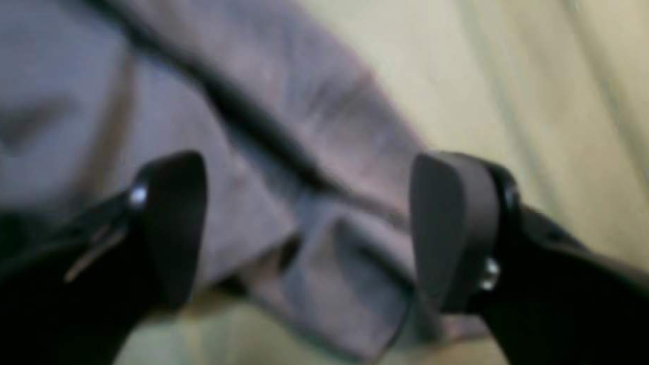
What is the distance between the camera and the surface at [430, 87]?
It's about 22.3 centimeters away.
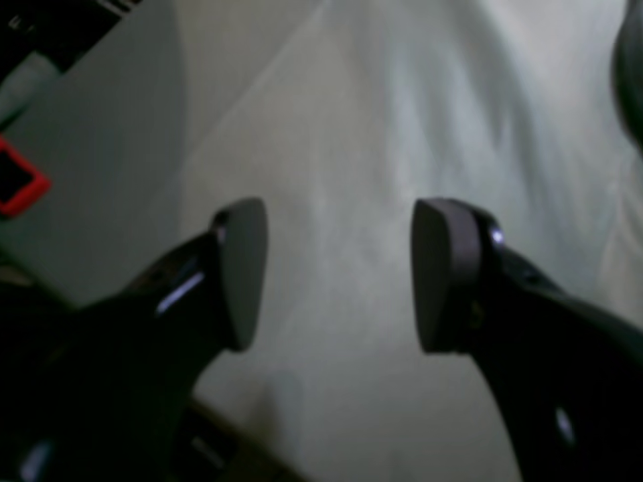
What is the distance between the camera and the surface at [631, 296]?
It's about 19.7 centimeters away.
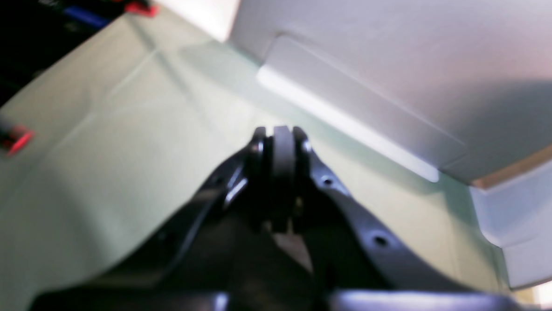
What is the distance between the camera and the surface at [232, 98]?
It's about 52.7 centimeters away.
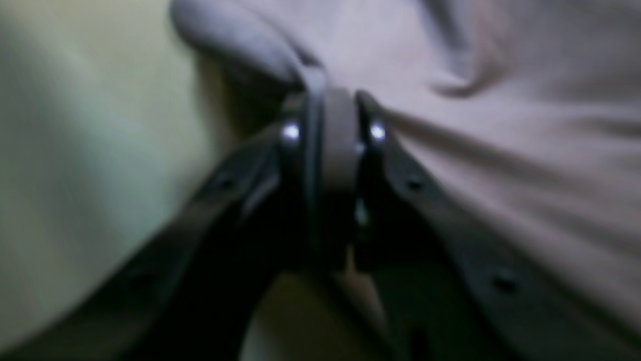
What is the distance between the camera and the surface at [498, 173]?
It's about 18.4 centimeters away.
